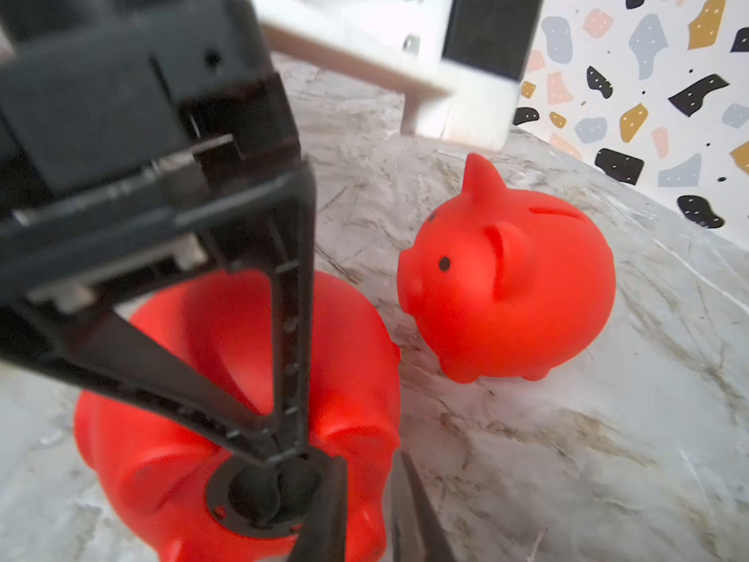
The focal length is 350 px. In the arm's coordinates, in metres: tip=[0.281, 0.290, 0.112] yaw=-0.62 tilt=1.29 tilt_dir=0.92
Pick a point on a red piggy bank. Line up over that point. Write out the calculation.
Red piggy bank: pixel (508, 265)
Spot straight below the gripper: (356, 527)
Error right in the image ≈ 0.057 m
Error up in the image ≈ 0.078 m
Image right, in the arm's axes = (cos(yaw), sin(yaw)) = (cos(-0.62), sin(-0.62)) = (0.814, -0.581)
Image up, in the arm's axes = (-sin(yaw), cos(yaw)) = (0.581, 0.814)
Move = error right × image right + error up × image up = 0.057 × (0.814, -0.581) + 0.078 × (0.581, 0.814) = (0.092, 0.030) m
Goal = tip + move = (0.281, 0.290) + (0.092, 0.030) = (0.373, 0.320) m
Distance to move = √(0.092² + 0.030²) = 0.097 m
Lined up already (within 0.02 m)? 0.097 ≥ 0.02, so no
